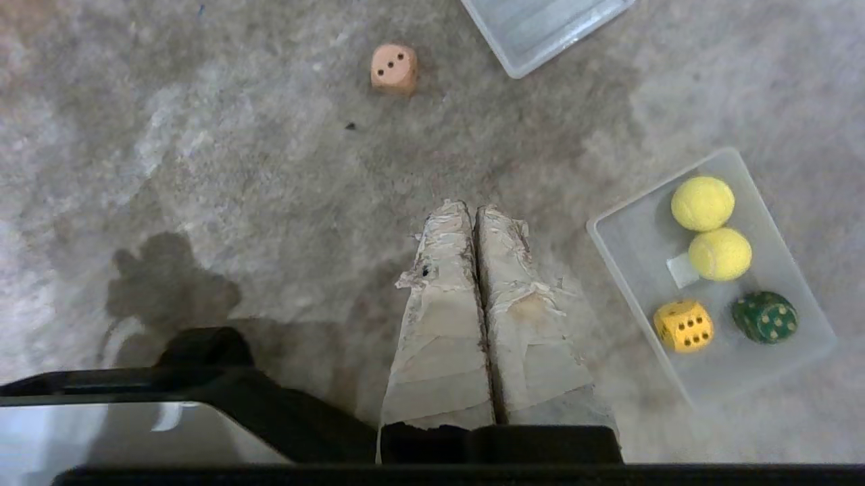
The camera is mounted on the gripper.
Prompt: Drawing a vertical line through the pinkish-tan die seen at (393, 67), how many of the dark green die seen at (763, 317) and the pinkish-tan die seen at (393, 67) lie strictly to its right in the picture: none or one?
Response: One

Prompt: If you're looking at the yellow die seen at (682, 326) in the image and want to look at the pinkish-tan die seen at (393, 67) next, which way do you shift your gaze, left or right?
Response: Left

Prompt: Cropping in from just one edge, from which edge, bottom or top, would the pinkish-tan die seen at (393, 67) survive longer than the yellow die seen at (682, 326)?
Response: Bottom

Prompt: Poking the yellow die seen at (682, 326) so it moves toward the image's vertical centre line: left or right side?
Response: Right

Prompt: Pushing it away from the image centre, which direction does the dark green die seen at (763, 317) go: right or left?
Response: Right

